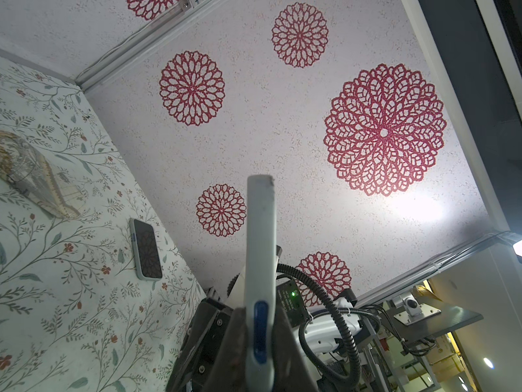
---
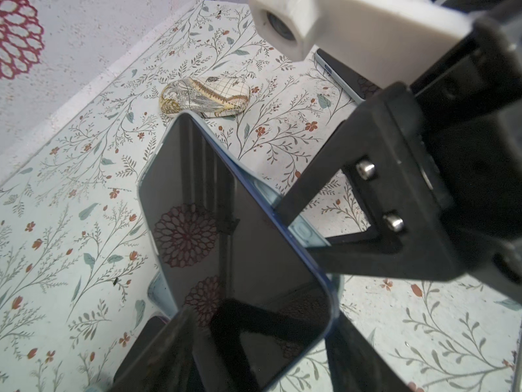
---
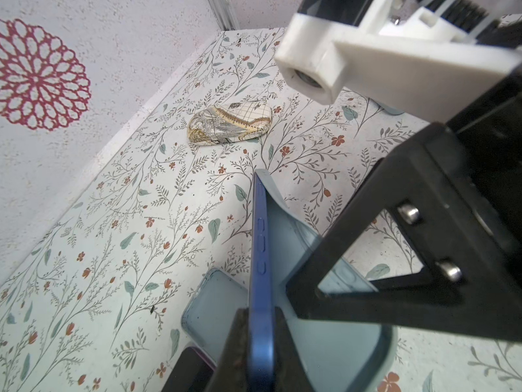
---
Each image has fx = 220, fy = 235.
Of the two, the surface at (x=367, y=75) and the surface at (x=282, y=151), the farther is the surface at (x=282, y=151).
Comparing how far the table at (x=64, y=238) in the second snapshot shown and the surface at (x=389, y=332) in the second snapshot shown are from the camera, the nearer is the surface at (x=389, y=332) in the second snapshot shown.
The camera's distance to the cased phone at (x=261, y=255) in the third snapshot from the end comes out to 3 inches.
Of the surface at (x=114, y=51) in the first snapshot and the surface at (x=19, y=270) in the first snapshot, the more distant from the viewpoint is the surface at (x=114, y=51) in the first snapshot.
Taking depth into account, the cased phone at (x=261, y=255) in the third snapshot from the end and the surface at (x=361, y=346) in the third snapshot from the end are 18 inches apart.
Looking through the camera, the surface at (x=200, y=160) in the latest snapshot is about 15 inches away.
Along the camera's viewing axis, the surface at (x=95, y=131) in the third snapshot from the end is 23 inches out.
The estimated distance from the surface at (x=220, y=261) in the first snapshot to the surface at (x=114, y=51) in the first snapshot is 27 inches.
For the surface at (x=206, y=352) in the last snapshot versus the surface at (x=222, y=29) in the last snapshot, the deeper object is the surface at (x=222, y=29) in the last snapshot.
